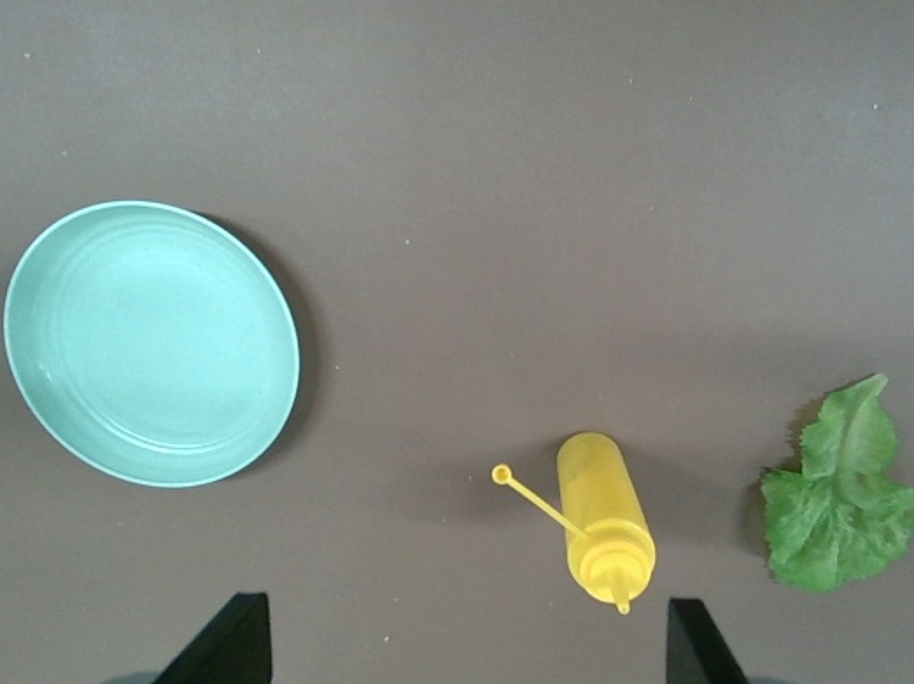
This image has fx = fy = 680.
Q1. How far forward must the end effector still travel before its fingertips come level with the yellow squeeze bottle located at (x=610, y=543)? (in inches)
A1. About 7.2 inches, forward only.

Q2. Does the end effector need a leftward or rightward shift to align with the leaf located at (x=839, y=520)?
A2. It's right for the leaf located at (x=839, y=520).

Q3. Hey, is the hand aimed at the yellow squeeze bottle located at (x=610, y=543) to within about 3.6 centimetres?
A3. No

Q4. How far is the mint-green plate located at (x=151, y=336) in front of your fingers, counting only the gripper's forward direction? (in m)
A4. About 0.320 metres.

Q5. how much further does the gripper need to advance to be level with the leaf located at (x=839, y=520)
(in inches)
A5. About 12.8 inches.

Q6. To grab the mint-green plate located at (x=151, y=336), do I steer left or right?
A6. left

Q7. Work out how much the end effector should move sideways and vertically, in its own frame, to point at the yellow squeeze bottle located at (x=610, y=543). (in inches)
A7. The gripper should go 2.4 inches right and 2.1 inches down.

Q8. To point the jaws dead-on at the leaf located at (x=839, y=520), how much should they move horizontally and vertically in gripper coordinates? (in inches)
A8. To line the gripper up with the leaf located at (x=839, y=520) in its own frame, it should move 9.9 inches right and 3.7 inches down.

